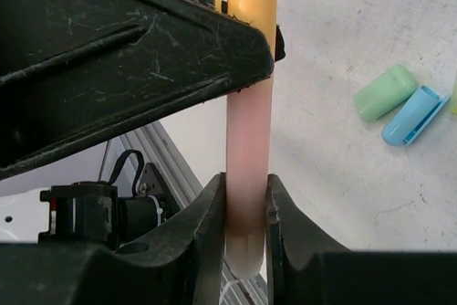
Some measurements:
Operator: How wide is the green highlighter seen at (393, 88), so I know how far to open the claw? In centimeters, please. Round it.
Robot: 2 cm
